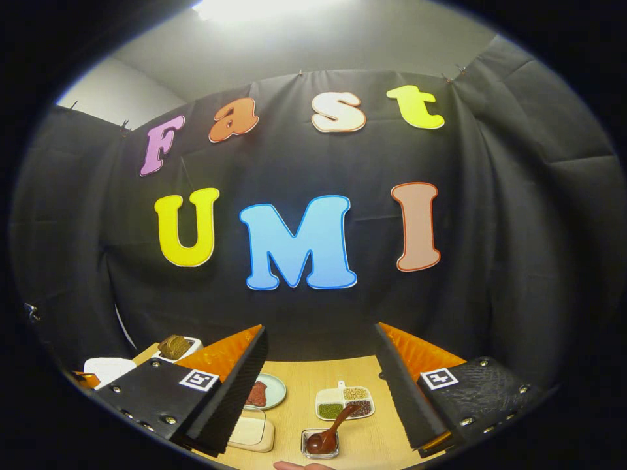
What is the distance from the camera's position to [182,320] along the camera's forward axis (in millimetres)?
644

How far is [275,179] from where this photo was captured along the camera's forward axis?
61.5 cm

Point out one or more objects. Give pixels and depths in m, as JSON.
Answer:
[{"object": "counter", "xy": [305, 391], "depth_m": 0.455}]

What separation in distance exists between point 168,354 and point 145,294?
383mm

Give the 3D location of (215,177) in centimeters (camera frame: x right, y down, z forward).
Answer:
(-33.9, -22.4, 63.7)

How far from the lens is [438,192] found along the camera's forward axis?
1.831ft

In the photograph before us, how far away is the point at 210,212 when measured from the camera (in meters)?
0.635

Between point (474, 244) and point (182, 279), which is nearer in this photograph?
point (474, 244)

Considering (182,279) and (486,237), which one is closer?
(486,237)

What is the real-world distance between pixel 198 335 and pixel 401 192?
932mm

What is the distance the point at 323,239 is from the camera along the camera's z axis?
1.922 feet

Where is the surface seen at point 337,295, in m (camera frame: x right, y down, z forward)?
(0.072, 0.203, 0.589)

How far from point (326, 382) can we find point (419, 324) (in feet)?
1.230

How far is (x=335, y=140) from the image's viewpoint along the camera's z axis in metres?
0.601

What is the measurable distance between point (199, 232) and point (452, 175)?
0.879 meters

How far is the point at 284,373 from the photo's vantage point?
55.2 centimetres

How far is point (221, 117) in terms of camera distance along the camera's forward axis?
645 millimetres
